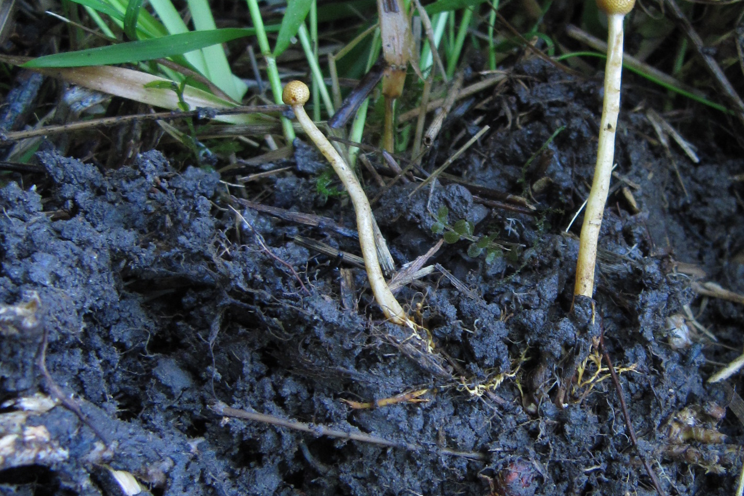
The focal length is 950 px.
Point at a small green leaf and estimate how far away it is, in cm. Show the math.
Position in the image: (144, 48)
Opposite edges: (24, 67), (253, 32)
Span in the image = sqrt((253 - 24)^2 + (67 - 32)^2) = 232 px
Physical span: about 4.7 cm
Distance = focal length * physical span / span in the image = 950 * 4.7 / 232 = 19.2 cm
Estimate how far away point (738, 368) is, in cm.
20.2
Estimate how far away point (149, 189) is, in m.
0.18
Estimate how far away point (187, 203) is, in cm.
18.1
